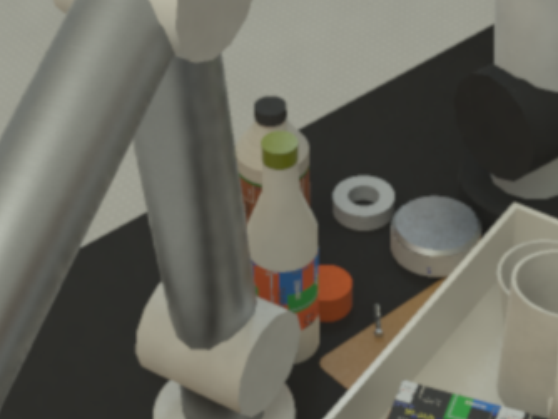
the point at (453, 146) vs the point at (463, 351) depth delta (cm):
23
closer to camera (the point at (301, 116) vs the point at (187, 319)):
point at (187, 319)
the point at (289, 416) depth (cm):
124
the point at (493, 321) distance from viewpoint (cm):
136
the point at (523, 361) camera range (cm):
117
distance between the point at (493, 321) and the point at (187, 319) (cm):
35
distance between the point at (463, 351) and the point at (453, 146) (cm):
30
